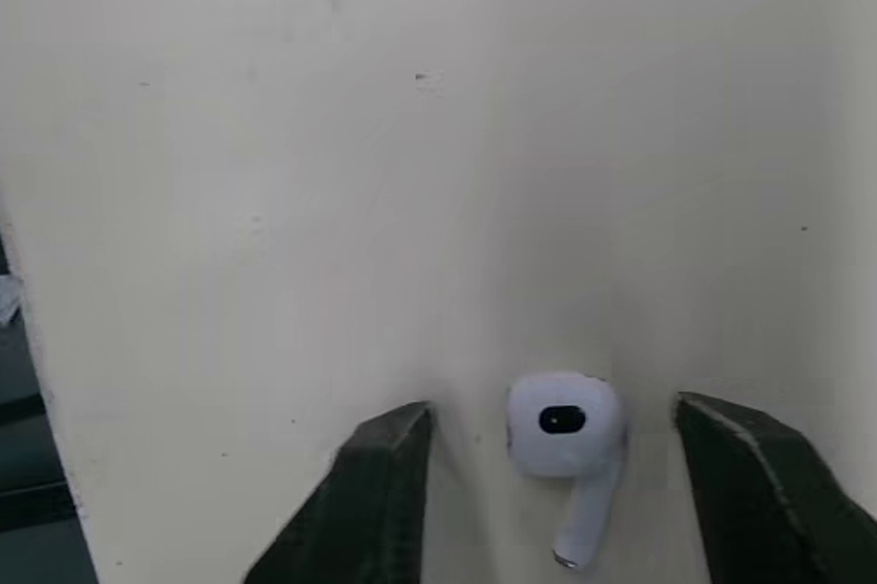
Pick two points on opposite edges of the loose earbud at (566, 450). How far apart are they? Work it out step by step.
Real span ~ 3.0 cm
Endpoints: (566, 371), (566, 563)
Apparent span = 563 - 371 = 192 px
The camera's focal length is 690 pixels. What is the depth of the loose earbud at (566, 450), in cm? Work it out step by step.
Distance from the camera = focal length * real span / apparent span = 690 * 3.0 / 192 = 10.8 cm
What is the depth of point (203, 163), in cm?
9.8
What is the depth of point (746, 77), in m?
0.095
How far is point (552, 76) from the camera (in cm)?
9.5
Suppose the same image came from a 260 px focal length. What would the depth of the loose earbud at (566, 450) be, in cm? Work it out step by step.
Distance from the camera = focal length * real span / apparent span = 260 * 3.0 / 192 = 4.1 cm
